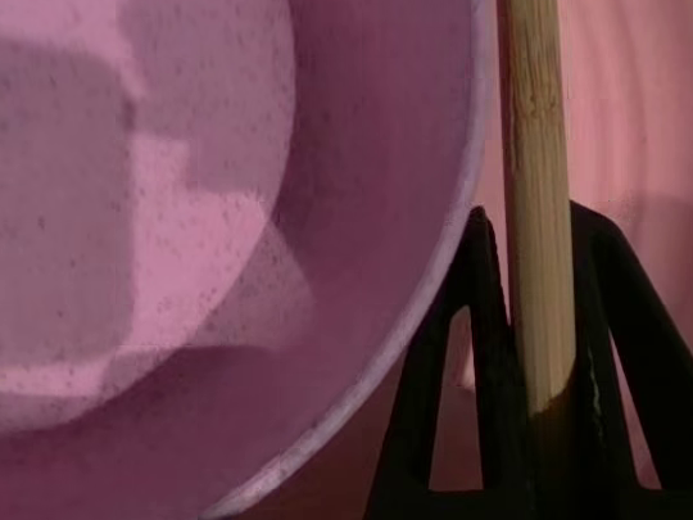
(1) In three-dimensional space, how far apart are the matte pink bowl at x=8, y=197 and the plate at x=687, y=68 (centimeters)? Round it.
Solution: 11 cm
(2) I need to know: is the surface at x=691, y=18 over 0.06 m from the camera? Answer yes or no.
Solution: yes
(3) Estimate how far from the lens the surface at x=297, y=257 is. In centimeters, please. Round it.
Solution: 13 cm
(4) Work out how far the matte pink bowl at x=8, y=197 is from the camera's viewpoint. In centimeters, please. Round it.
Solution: 13 cm
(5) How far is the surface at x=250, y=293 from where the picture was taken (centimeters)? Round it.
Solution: 14 cm
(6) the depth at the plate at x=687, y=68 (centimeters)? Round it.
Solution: 14 cm
